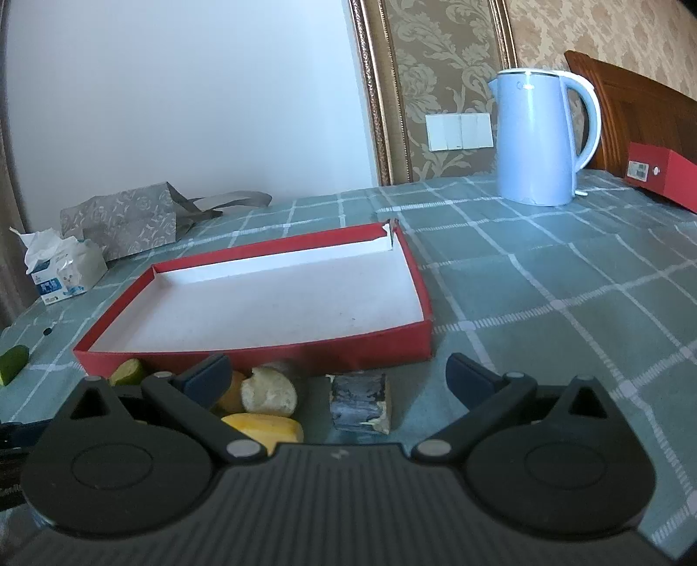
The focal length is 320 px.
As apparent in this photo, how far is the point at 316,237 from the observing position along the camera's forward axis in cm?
37.0

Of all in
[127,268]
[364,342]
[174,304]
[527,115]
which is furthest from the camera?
[127,268]

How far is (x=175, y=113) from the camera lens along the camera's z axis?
27.80 inches

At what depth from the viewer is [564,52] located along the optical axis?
0.610 metres

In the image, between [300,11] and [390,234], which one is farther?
[300,11]

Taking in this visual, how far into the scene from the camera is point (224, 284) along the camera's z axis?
0.362 meters

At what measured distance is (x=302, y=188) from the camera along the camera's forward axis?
0.821 metres

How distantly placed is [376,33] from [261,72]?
0.977 feet

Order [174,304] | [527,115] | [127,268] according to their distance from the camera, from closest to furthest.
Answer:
[174,304], [527,115], [127,268]

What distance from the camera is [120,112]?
26.82 inches

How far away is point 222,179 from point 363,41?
0.496m

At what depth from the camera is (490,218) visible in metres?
0.425

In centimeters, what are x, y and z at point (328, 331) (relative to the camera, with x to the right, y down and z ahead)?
(-0.8, 4.4, 26.2)

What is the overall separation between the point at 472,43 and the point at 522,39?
0.676ft

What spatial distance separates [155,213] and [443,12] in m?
0.779

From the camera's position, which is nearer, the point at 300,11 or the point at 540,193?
the point at 540,193

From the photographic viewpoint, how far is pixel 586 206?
0.420 meters

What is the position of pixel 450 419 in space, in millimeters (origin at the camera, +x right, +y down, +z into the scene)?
(65, 82, 167)

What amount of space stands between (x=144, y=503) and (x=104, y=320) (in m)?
0.323

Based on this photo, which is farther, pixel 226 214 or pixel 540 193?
pixel 226 214

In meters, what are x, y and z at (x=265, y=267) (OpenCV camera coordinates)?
(-0.085, -0.010, 0.377)

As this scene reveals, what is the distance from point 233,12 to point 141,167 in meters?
0.496

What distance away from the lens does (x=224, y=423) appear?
0.213ft
